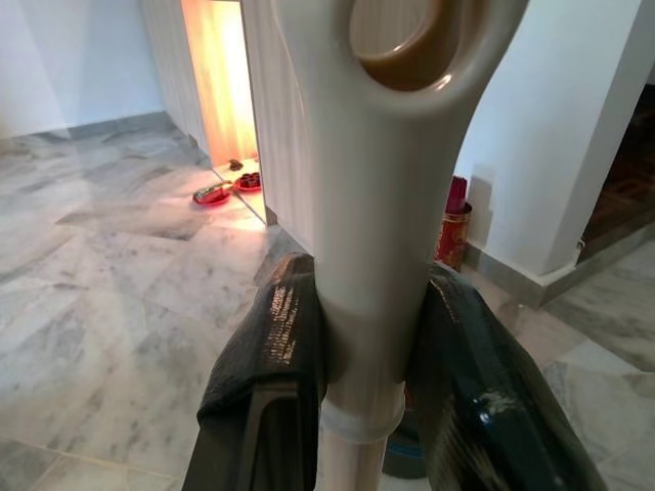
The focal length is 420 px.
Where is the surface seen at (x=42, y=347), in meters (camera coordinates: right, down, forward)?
(-0.721, 0.257, 1.031)

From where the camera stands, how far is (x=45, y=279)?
4.118ft

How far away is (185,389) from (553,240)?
3.059 feet

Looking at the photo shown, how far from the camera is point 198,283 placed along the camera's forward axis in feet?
4.007

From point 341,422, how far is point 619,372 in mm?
1088

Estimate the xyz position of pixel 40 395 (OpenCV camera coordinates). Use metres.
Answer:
(-0.647, 0.336, 0.920)

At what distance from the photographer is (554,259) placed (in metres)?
1.063

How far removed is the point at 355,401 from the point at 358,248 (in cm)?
4.1

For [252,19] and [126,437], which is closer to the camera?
[126,437]

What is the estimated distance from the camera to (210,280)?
1.233 meters

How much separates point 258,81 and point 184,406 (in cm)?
87.9

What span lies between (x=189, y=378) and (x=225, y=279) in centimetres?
35.6

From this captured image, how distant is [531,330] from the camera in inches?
41.26

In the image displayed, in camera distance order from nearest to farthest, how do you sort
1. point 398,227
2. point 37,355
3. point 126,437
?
1. point 398,227
2. point 126,437
3. point 37,355

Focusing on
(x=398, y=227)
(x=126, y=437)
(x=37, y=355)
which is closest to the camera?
(x=398, y=227)

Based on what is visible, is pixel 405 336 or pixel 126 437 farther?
pixel 126 437

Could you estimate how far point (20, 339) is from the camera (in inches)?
41.62

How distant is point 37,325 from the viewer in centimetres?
109.4

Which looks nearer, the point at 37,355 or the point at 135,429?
the point at 135,429

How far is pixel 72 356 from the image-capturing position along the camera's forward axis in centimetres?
100.4

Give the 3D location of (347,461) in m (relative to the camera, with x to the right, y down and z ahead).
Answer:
(0.004, 0.058, 0.110)

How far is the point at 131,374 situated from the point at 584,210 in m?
1.152

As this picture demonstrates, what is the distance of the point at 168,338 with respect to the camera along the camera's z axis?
104.6cm
